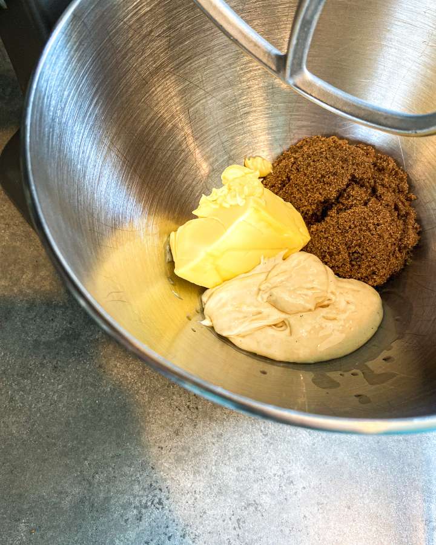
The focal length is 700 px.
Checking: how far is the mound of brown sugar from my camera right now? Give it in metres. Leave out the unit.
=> 0.371
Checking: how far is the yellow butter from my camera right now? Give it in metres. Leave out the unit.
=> 0.350
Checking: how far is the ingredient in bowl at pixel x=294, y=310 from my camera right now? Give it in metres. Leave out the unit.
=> 0.344
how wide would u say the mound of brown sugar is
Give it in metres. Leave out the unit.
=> 0.087
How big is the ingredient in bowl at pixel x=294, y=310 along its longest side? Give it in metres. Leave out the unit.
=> 0.087
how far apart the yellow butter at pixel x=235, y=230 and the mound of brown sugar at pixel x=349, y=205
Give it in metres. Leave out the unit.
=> 0.066
